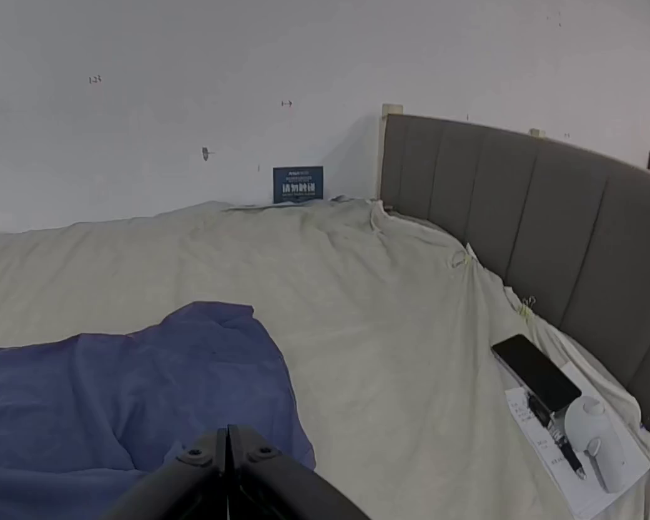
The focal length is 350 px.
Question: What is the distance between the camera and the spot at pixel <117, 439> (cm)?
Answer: About 29.1 centimeters from the camera.

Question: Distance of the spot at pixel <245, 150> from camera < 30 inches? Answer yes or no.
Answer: no

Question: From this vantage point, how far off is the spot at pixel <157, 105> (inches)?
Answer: Around 37.7 inches.

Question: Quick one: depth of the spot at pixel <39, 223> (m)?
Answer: Somewhere near 0.945 meters.

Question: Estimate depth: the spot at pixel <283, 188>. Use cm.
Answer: Close to 120.3 centimeters.

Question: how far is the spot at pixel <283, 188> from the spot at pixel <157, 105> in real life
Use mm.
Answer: 505 millimeters or so.

